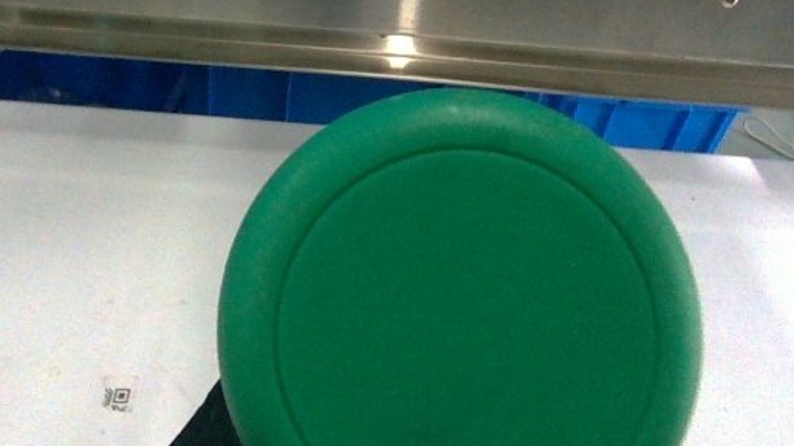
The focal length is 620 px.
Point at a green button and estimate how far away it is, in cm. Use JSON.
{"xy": [458, 302], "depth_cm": 6.5}
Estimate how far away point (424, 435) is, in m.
0.064
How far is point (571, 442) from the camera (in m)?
0.063
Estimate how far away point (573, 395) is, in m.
0.064
